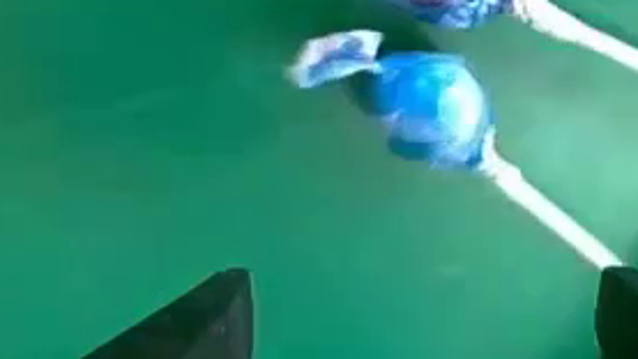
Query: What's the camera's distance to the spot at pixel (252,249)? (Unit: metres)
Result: 0.154 metres.
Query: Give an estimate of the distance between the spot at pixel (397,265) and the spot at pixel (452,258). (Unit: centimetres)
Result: 1.2 centimetres.
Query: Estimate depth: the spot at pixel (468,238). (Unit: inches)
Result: 6.3 inches.
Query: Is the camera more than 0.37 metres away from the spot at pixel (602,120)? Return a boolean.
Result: False
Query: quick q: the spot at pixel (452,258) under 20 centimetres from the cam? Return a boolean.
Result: True
